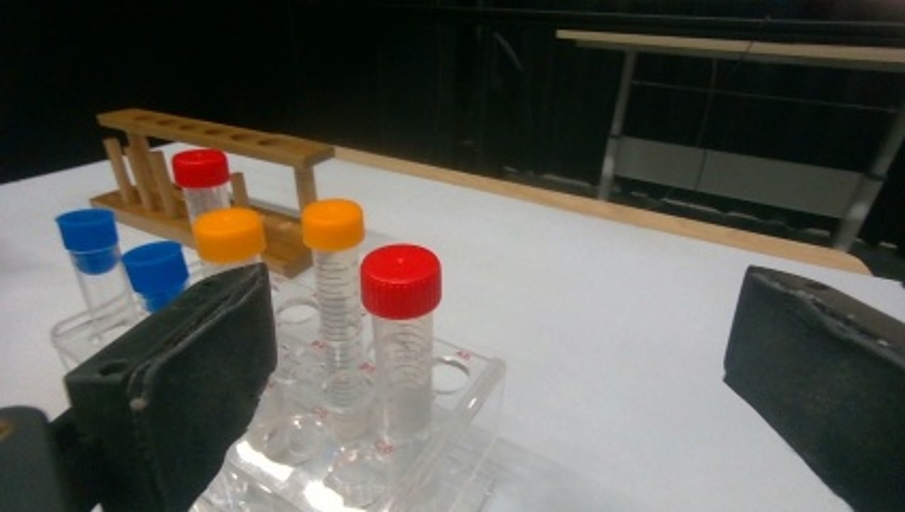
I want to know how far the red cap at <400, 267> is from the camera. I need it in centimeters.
The red cap at <400, 267> sits about 12 centimeters away.
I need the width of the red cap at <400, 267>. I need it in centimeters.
That'd be about 2 centimeters.
